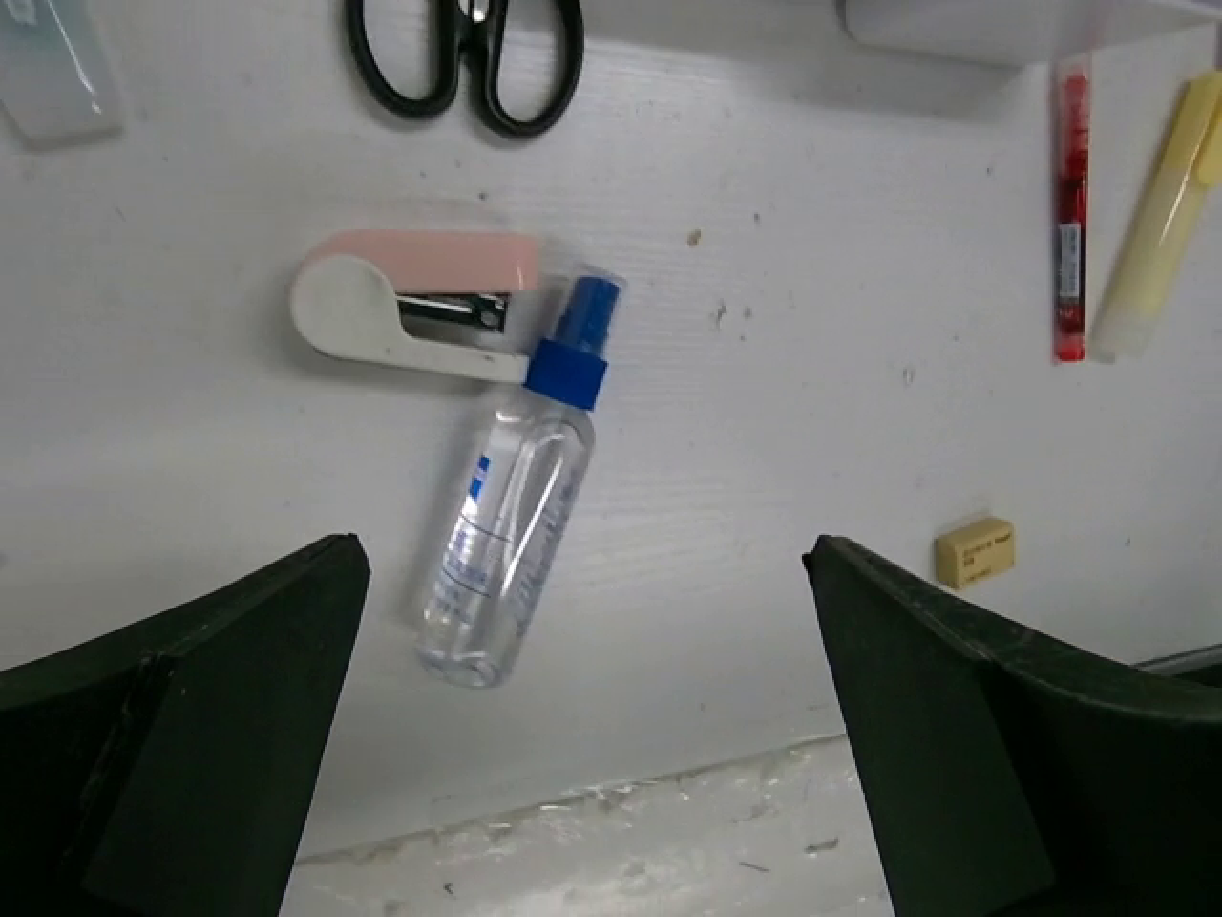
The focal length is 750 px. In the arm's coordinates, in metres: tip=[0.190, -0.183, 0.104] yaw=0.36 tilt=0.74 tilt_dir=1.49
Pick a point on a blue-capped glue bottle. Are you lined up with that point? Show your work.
Blue-capped glue bottle: pixel (482, 593)
Spot straight below the gripper: (495, 464)
Gap right in the image ≈ -0.006 m
Gap up in the image ≈ -0.041 m
Image right, in the arm's axes = (cos(yaw), sin(yaw)) = (cos(0.36), sin(0.36)) = (0.936, 0.352)
Image up, in the arm's axes = (-sin(yaw), cos(yaw)) = (-0.352, 0.936)
Move = gap right × image right + gap up × image up = -0.006 × (0.936, 0.352) + (-0.041) × (-0.352, 0.936) = (0.009, -0.040) m
Goal = tip + move = (0.190, -0.183) + (0.009, -0.040) = (0.199, -0.223) m
Length of the move = √(0.009² + (-0.040)²) = 0.041 m
Lined up (within 0.02 m)? 0.041 ≥ 0.02, so no
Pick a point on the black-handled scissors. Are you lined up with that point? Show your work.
Black-handled scissors: pixel (468, 27)
Spot straight below the gripper: (495, 464)
Gap right in the image ≈ -0.001 m
Gap up in the image ≈ 0.121 m
Image right, in the arm's axes = (cos(yaw), sin(yaw)) = (cos(0.36), sin(0.36)) = (0.936, 0.352)
Image up, in the arm's axes = (-sin(yaw), cos(yaw)) = (-0.352, 0.936)
Move = gap right × image right + gap up × image up = -0.001 × (0.936, 0.352) + 0.121 × (-0.352, 0.936) = (-0.044, 0.113) m
Goal = tip + move = (0.190, -0.183) + (-0.044, 0.113) = (0.146, -0.070) m
Length of the move = √((-0.044)² + 0.113²) = 0.121 m
Lined up (within 0.02 m)? 0.121 ≥ 0.02, so no
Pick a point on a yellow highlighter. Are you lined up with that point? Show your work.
Yellow highlighter: pixel (1159, 234)
Spot straight below the gripper: (495, 464)
Gap right in the image ≈ 0.289 m
Gap up in the image ≈ 0.073 m
Image right, in the arm's axes = (cos(yaw), sin(yaw)) = (cos(0.36), sin(0.36)) = (0.936, 0.352)
Image up, in the arm's axes = (-sin(yaw), cos(yaw)) = (-0.352, 0.936)
Move = gap right × image right + gap up × image up = 0.289 × (0.936, 0.352) + 0.073 × (-0.352, 0.936) = (0.245, 0.170) m
Goal = tip + move = (0.190, -0.183) + (0.245, 0.170) = (0.435, -0.013) m
Length of the move = √(0.245² + 0.170²) = 0.298 m
Lined up (within 0.02 m)? 0.298 ≥ 0.02, so no
